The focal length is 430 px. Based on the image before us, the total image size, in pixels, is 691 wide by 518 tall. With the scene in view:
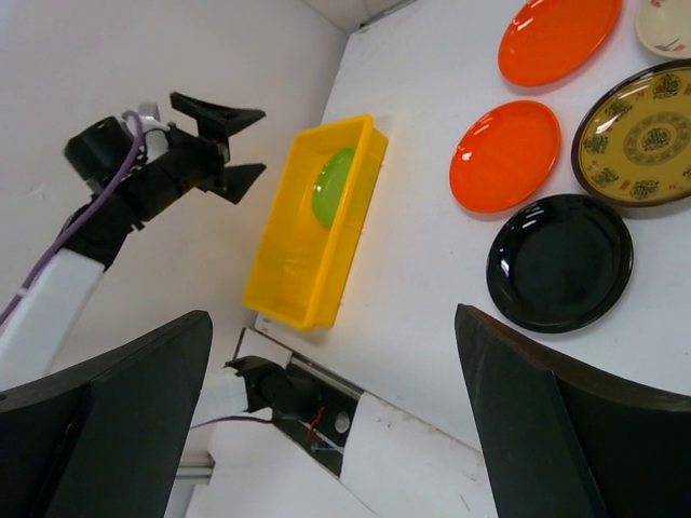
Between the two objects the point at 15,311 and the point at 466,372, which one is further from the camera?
the point at 15,311

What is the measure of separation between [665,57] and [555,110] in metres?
0.110

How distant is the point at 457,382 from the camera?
1.638 feet

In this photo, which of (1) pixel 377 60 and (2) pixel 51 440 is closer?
(2) pixel 51 440

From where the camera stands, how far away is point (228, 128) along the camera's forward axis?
20.91 inches

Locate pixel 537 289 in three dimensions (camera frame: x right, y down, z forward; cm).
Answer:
(20.2, 2.9, 45.2)

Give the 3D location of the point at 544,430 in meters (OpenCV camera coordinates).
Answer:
(0.038, 0.033, 0.082)

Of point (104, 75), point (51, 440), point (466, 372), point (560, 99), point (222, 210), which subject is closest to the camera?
point (51, 440)

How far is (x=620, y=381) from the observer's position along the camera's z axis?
0.265 ft

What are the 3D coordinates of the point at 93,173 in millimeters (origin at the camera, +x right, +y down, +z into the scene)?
(-286, -100, 475)

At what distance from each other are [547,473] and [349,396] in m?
0.567

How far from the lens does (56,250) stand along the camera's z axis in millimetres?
443

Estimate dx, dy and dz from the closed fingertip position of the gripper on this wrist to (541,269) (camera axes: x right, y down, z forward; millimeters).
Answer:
(213, -12, 306)

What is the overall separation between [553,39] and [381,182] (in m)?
0.312

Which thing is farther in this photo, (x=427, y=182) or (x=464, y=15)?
(x=464, y=15)

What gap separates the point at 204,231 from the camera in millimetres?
857

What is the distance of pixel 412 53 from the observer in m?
0.759

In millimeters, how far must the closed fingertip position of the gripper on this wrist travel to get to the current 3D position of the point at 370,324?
496

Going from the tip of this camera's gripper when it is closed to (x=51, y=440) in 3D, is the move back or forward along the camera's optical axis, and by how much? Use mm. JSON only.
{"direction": "back", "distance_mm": 80}

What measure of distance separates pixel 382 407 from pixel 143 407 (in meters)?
0.507

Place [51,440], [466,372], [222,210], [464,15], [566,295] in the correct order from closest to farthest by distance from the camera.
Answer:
[51,440], [466,372], [566,295], [464,15], [222,210]

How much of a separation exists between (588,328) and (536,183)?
17.2cm

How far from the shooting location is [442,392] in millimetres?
511

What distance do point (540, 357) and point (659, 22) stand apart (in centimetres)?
51.3

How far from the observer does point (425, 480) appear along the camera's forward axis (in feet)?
1.611

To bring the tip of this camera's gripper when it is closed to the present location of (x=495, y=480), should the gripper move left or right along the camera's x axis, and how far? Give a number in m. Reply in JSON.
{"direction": "right", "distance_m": 0.044}

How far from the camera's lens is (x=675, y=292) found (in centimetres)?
36.4
